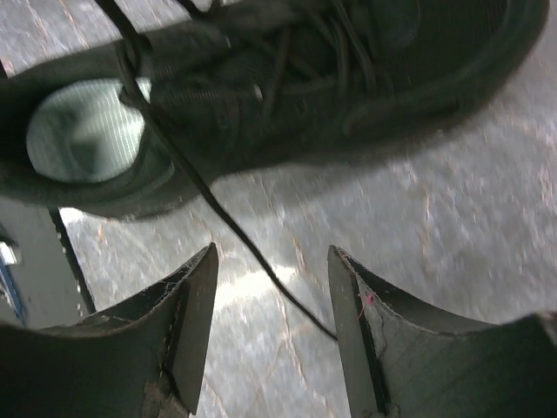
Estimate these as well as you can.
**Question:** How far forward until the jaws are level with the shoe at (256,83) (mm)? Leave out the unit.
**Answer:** 35

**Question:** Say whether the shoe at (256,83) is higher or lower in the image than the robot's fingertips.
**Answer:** higher

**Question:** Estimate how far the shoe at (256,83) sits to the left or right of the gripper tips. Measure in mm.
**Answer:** 5 left

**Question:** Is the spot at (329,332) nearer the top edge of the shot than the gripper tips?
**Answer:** no

